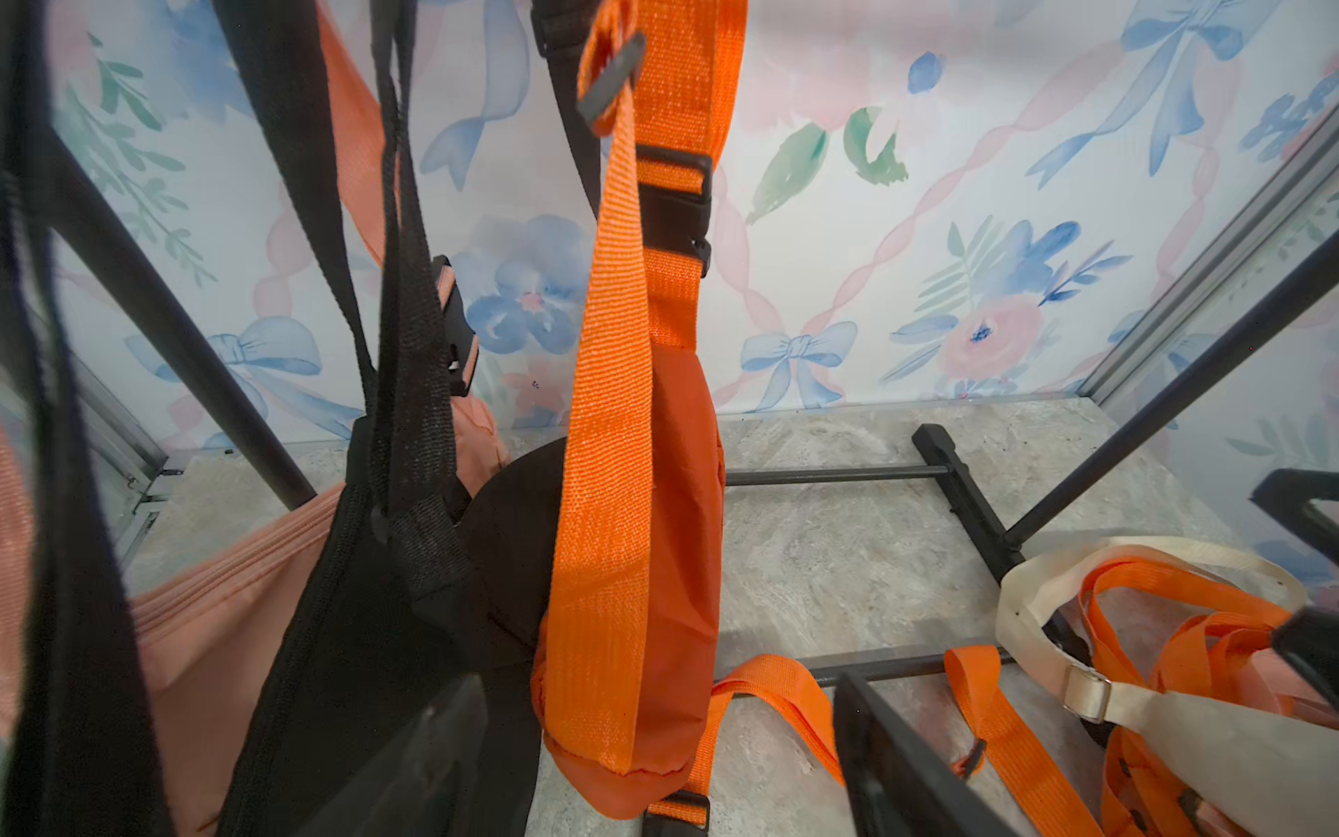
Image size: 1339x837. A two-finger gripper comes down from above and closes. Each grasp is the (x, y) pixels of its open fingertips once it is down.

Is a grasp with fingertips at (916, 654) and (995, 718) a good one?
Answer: Yes

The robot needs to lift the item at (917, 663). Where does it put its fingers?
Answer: [[907, 651], [1005, 730]]

